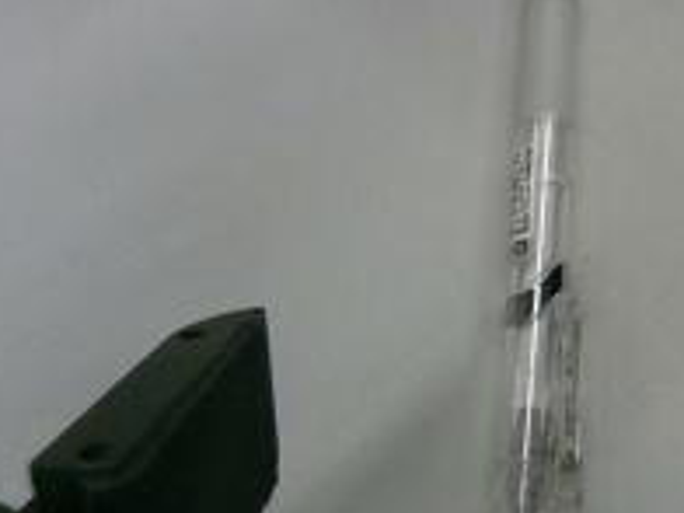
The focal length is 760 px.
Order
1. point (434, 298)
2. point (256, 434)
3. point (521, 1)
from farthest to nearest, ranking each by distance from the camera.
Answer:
point (521, 1) → point (434, 298) → point (256, 434)

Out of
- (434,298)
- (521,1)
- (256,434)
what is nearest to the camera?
(256,434)

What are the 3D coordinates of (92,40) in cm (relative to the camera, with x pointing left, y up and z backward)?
(5.1, 4.6, -17.6)

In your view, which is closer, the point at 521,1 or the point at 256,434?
the point at 256,434

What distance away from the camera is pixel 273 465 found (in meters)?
0.100

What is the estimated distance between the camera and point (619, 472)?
0.133 metres

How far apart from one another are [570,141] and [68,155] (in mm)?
102

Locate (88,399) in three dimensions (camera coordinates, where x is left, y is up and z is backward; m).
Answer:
(0.045, -0.026, -0.149)

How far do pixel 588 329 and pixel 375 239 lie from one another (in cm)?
4.6

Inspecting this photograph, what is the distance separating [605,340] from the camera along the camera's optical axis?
142 mm

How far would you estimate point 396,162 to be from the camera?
0.524 feet

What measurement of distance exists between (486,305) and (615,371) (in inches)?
1.12

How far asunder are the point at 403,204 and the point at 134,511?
3.91 inches

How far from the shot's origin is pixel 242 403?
9.1cm

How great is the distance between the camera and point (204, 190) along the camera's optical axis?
16.1 cm

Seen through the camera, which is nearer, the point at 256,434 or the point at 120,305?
the point at 256,434

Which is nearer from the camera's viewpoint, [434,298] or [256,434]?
[256,434]

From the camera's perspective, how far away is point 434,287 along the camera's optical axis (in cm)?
14.9

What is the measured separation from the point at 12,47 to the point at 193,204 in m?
0.054

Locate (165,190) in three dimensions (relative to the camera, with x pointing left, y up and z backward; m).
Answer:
(0.034, 0.013, -0.162)

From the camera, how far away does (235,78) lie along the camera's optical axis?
0.170 m

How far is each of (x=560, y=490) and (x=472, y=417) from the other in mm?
21

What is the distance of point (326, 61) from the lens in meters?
0.170
